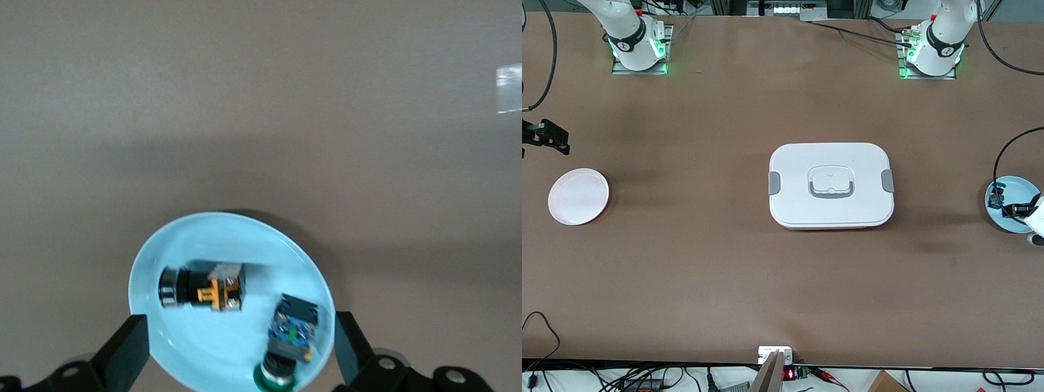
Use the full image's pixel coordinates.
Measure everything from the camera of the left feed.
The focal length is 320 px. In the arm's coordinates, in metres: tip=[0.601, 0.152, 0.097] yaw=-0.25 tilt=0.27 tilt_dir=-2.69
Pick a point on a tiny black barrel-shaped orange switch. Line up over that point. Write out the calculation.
Tiny black barrel-shaped orange switch: at (203, 287)
Spot straight below the gripper: (277, 242)
Offset right in the image ≈ -0.052 m
Offset up in the image ≈ -0.027 m
Image right, in the arm's axes = (cos(yaw), sin(yaw)) = (cos(-0.25), sin(-0.25)) = (0.969, -0.247)
Image up, in the arm's axes = (-sin(yaw), cos(yaw)) = (0.247, 0.969)
Move = offset right × image right + offset up × image up = -0.052 × (0.969, -0.247) + (-0.027) × (0.247, 0.969) = (-0.057, -0.013) m
New position = tip + move = (0.601, 0.152) + (-0.057, -0.013) = (0.544, 0.139) m
Distance to move = √((-0.057)² + (-0.013)²) = 0.058 m
Lined up before the move (within 0.02 m)? 0.058 ≥ 0.02, so no
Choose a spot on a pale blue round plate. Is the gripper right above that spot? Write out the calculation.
Pale blue round plate: at (174, 355)
Spot straight below the gripper: (277, 242)
Offset right in the image ≈ -0.100 m
Offset up in the image ≈ -0.122 m
Image right, in the arm's axes = (cos(yaw), sin(yaw)) = (cos(-0.25), sin(-0.25)) = (0.969, -0.247)
Image up, in the arm's axes = (-sin(yaw), cos(yaw)) = (0.247, 0.969)
Move = offset right × image right + offset up × image up = -0.100 × (0.969, -0.247) + (-0.122) × (0.247, 0.969) = (-0.127, -0.094) m
New position = tip + move = (0.601, 0.152) + (-0.127, -0.094) = (0.474, 0.058) m
Distance to move = √((-0.127)² + (-0.094)²) = 0.158 m
Lined up (within 0.02 m)? 0.158 ≥ 0.02, so no
